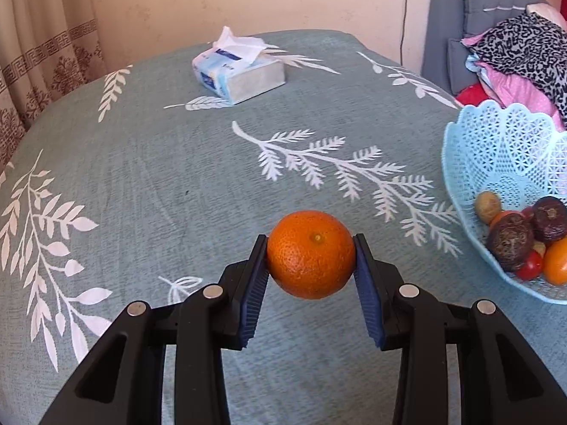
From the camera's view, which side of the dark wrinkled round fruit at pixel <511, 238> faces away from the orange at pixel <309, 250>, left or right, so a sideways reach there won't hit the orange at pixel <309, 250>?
right

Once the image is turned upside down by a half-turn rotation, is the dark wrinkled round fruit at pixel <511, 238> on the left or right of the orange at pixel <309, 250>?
left

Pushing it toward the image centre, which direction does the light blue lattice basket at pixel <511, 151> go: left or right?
left

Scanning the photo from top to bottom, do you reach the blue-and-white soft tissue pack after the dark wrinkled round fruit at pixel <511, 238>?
no

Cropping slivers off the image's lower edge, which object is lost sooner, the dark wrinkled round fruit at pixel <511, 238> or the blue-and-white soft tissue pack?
the dark wrinkled round fruit

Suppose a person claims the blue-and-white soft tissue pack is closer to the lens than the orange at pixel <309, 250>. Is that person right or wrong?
wrong

